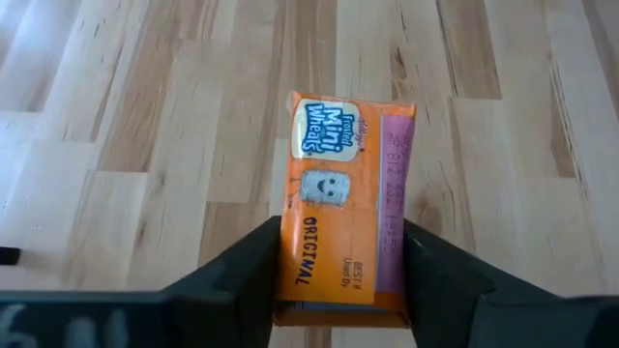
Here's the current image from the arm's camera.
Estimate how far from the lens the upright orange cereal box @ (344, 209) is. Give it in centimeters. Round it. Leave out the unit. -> 9
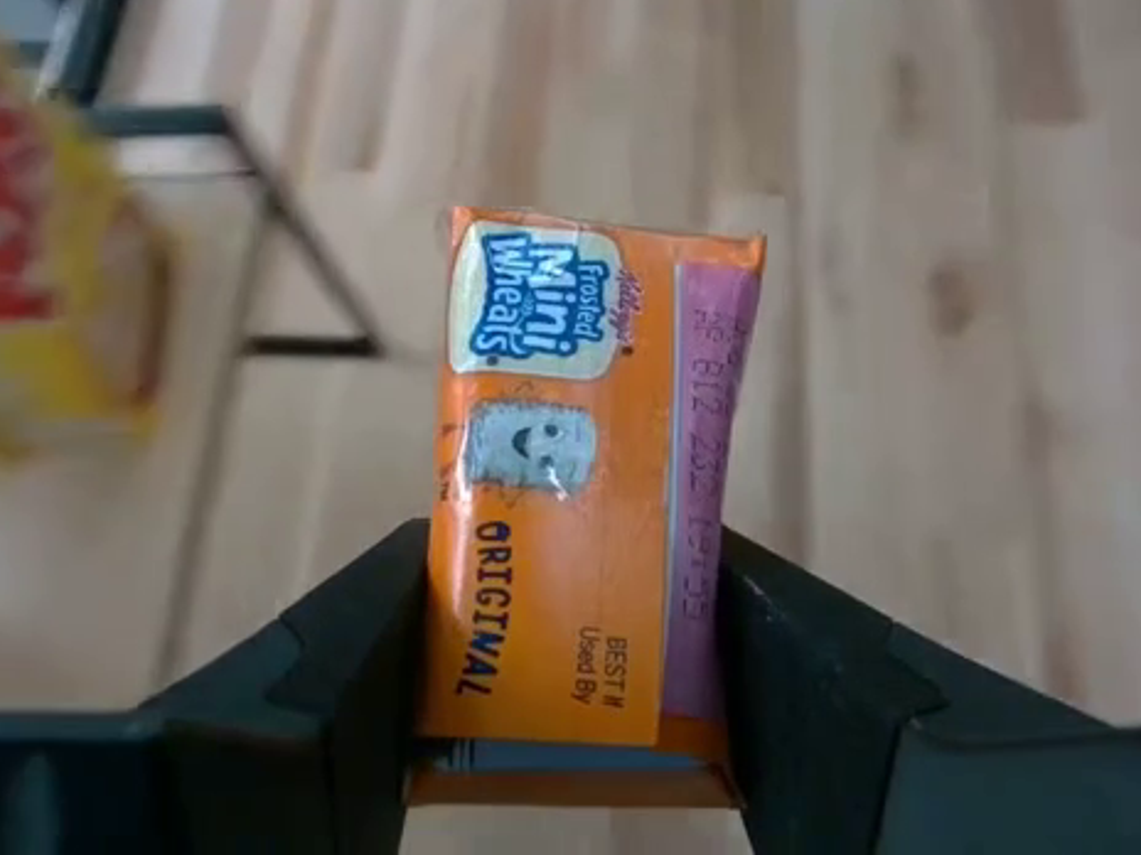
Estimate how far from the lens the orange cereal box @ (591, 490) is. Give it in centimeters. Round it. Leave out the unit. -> 9
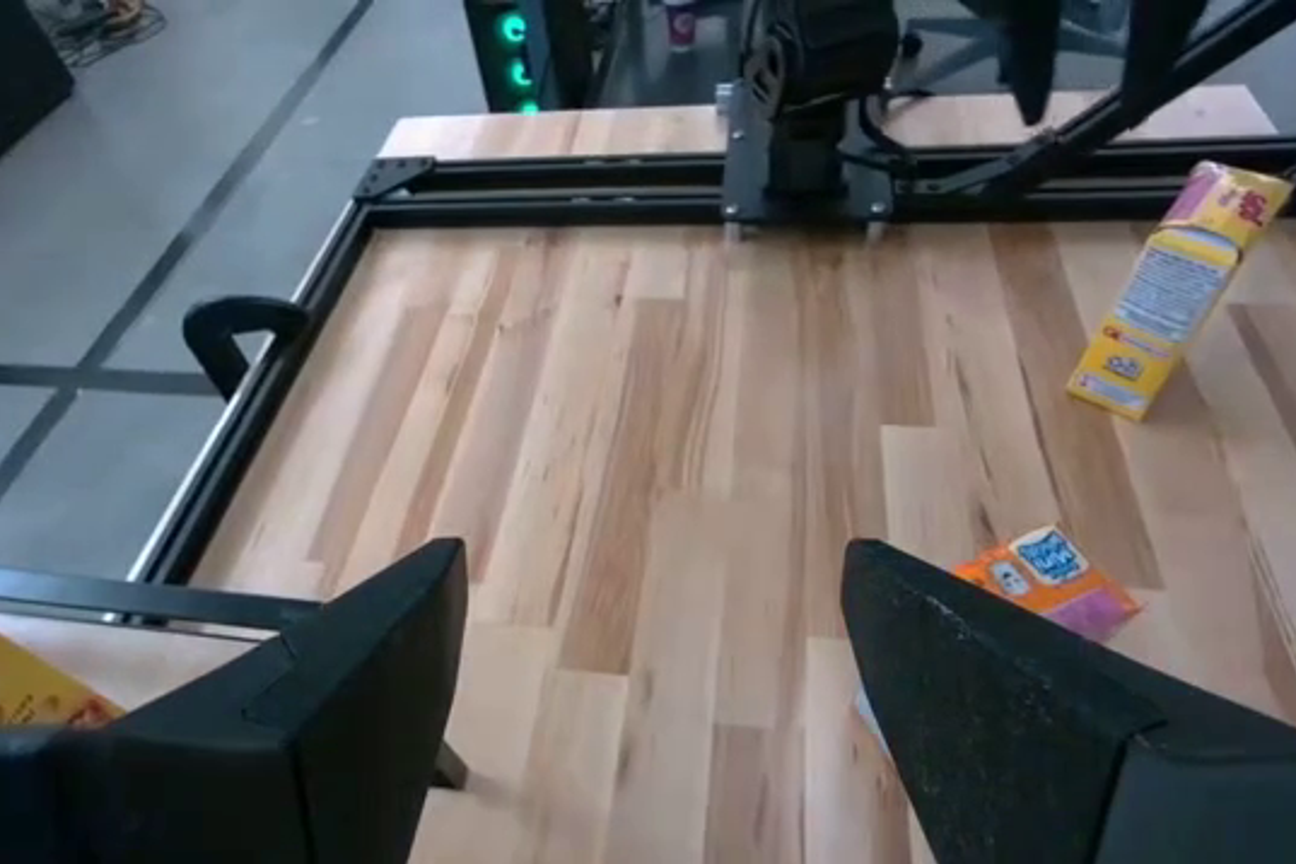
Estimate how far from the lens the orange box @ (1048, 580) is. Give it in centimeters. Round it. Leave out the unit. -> 27
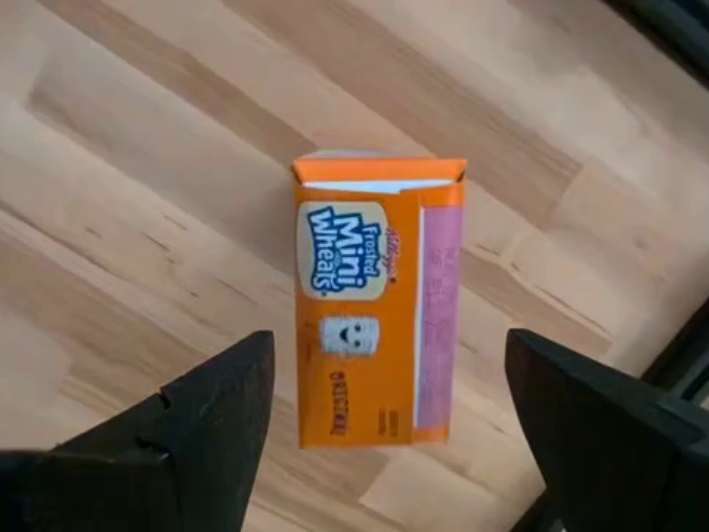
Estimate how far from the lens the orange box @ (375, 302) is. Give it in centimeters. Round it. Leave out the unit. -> 11
